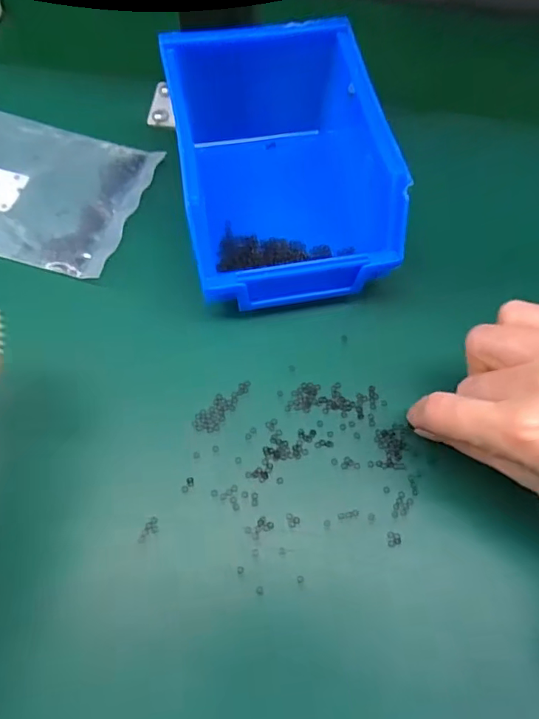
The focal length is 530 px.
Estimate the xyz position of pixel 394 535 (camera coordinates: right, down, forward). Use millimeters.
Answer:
(60, 84, 250)

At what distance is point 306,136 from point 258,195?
5.7cm

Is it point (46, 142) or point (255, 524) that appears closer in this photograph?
point (255, 524)

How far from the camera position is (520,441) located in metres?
0.188

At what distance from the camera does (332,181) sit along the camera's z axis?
0.324m

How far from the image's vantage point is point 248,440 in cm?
26.7

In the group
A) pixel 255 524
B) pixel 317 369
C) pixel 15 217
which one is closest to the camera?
pixel 255 524

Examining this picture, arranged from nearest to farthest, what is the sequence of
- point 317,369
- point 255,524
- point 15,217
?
point 255,524
point 317,369
point 15,217

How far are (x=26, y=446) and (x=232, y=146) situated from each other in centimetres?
22.5

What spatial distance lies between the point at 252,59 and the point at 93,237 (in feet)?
0.447

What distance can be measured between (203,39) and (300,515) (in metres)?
0.255

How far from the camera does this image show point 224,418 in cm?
27.1

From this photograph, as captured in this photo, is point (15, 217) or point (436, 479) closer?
point (436, 479)

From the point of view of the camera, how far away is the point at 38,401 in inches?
12.35

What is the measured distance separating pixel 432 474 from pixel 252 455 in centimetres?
9.1

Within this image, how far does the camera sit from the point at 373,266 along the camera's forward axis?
271 millimetres

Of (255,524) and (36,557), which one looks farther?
(36,557)

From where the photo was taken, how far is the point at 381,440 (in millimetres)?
269

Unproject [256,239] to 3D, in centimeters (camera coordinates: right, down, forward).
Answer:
(-0.8, -7.1, 31.1)

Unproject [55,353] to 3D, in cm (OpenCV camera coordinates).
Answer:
(-12.9, -0.4, 31.7)

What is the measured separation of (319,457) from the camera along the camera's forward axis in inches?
10.43

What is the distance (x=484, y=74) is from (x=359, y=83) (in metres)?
0.258

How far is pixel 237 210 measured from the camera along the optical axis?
31.8cm
